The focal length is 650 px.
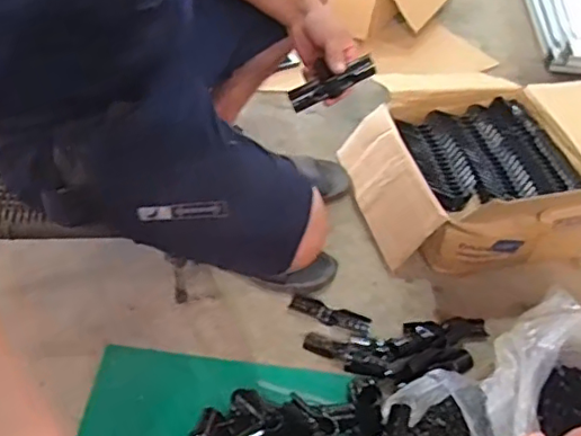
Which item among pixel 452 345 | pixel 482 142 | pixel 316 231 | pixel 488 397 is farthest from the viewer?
pixel 482 142

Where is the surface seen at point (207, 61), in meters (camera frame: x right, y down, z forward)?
(-0.124, -0.234, 0.968)

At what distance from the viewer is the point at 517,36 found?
161.9 centimetres

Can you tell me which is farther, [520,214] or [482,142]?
[482,142]

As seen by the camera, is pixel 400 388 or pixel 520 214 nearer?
pixel 400 388

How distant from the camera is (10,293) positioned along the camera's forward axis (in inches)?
39.93

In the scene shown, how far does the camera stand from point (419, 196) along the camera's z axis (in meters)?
1.06

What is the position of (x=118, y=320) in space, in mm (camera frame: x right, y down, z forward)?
(-272, 162, 1019)

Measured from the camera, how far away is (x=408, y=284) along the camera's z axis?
1082 millimetres

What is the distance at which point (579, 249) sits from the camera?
1096mm

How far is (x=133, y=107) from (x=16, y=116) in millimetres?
139

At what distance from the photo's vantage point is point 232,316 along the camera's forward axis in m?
1.02

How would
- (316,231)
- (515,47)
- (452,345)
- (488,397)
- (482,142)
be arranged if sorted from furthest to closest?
1. (515,47)
2. (482,142)
3. (452,345)
4. (488,397)
5. (316,231)

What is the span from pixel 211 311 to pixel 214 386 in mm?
121

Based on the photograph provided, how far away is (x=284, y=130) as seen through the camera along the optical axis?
1319mm

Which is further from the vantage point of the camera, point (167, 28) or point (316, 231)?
point (167, 28)

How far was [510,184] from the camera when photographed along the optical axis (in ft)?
3.68

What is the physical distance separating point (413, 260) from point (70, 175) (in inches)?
22.27

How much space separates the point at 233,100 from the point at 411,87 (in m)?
0.41

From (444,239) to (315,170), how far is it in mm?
274

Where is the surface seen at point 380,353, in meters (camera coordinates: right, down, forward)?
(0.129, 0.196, 0.969)

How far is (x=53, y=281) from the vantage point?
101.9 cm

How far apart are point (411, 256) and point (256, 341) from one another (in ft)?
0.94
